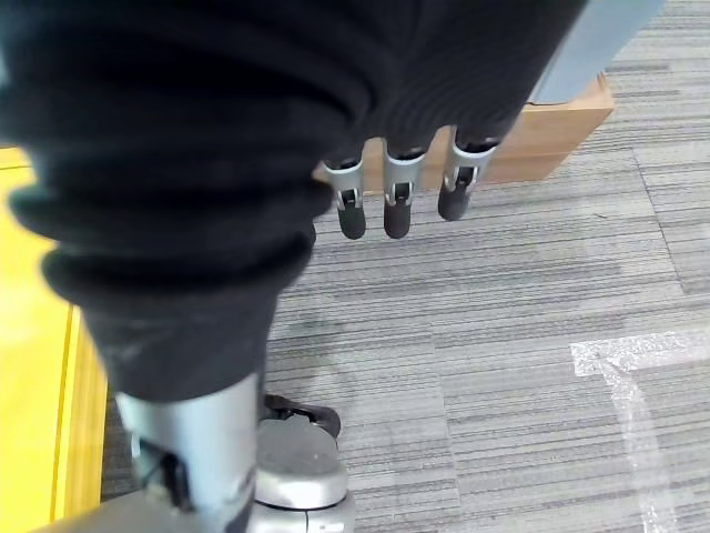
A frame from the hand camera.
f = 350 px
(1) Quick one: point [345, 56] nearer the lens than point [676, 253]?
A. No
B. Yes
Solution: B
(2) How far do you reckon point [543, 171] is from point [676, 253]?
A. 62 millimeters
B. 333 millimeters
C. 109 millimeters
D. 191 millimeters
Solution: B
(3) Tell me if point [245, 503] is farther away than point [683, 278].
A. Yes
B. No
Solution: B
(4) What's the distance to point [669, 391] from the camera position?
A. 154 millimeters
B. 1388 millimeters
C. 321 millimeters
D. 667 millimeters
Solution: D
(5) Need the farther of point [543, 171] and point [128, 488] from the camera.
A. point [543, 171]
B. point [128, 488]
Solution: A
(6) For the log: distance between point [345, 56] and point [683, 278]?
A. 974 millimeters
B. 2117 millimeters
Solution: A
